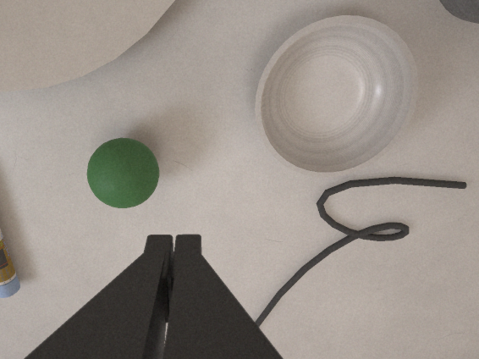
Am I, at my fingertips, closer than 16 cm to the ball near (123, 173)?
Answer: yep
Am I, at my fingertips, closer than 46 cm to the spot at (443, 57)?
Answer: yep
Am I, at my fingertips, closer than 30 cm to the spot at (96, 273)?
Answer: yep
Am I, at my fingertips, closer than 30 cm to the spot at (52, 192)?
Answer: yep
